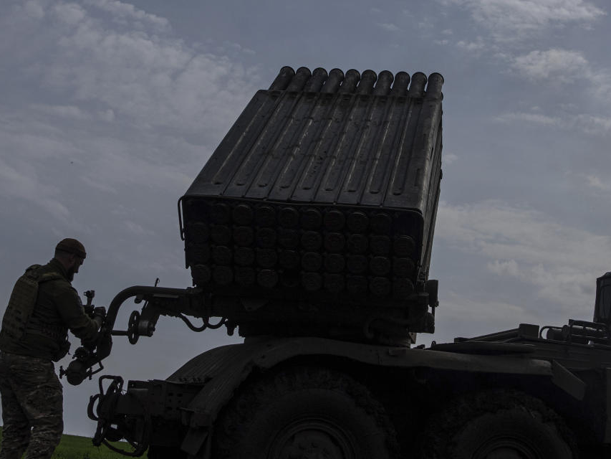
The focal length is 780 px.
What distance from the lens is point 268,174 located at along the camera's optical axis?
23.1 feet

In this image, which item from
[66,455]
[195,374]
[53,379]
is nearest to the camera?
[53,379]

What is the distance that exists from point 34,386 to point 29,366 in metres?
0.16

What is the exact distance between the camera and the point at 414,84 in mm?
8604

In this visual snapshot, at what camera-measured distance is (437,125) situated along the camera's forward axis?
7.97 m

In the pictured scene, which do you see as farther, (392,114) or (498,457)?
(392,114)

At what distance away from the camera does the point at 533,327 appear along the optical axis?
7573 mm

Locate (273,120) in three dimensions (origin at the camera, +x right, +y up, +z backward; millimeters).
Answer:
(-325, 1104, -7931)

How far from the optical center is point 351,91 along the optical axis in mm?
8568

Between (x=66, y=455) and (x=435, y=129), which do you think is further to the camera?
(x=66, y=455)

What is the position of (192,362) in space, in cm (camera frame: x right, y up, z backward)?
(-121, -142, -842)

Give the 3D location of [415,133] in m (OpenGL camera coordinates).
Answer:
(1.06, 0.92, -7.56)

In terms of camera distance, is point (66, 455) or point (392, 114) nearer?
point (392, 114)

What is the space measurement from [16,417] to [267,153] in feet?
10.4

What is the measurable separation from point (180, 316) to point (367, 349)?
1990 mm

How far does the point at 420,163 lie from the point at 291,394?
2328mm

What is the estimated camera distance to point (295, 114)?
26.3ft

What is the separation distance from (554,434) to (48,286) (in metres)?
4.42

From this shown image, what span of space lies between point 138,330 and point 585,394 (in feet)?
13.8

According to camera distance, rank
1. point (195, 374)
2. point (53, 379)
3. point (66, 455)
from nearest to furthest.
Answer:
point (53, 379), point (195, 374), point (66, 455)

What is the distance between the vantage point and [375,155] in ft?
23.8

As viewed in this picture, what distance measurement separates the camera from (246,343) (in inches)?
292

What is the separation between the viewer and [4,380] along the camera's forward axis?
20.9ft
